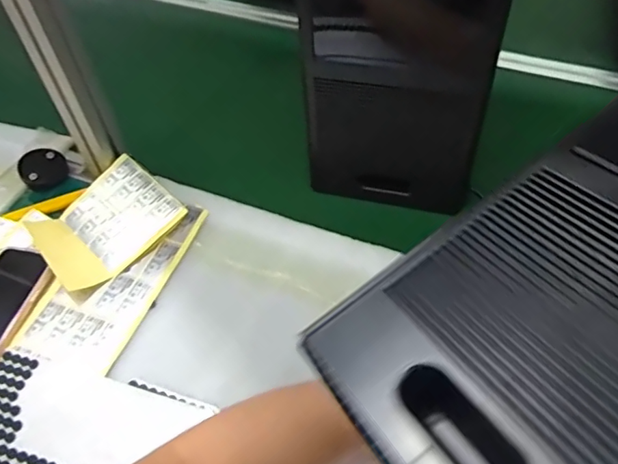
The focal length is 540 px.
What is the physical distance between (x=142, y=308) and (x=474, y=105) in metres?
0.408

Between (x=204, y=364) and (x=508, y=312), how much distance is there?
37.2cm

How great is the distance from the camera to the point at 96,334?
0.571 m

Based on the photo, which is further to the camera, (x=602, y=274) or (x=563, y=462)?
(x=602, y=274)

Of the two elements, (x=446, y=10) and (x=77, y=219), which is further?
(x=77, y=219)

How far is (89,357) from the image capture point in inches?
21.81

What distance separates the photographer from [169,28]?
0.952 meters

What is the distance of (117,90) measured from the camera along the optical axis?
983mm

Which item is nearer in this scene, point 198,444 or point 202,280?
point 198,444

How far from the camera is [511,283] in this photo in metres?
0.276

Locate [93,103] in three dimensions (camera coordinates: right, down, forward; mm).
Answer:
(-256, -153, 645)

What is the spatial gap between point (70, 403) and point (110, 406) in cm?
4.1

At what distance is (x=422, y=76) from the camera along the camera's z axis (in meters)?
0.551

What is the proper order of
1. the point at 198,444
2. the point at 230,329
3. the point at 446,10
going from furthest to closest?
the point at 230,329
the point at 446,10
the point at 198,444

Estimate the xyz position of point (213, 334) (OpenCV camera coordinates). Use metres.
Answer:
(-0.102, 0.110, 0.576)

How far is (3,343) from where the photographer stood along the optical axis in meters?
0.569

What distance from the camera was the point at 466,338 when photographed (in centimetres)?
27.0

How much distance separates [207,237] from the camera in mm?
642

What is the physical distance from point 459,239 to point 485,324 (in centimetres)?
5.0

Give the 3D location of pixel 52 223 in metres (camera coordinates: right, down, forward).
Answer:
(-0.315, -0.011, 0.665)

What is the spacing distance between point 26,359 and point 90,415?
103 mm

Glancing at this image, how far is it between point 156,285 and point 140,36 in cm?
53.6

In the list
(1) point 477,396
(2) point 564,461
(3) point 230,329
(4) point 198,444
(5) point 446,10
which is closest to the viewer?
(2) point 564,461
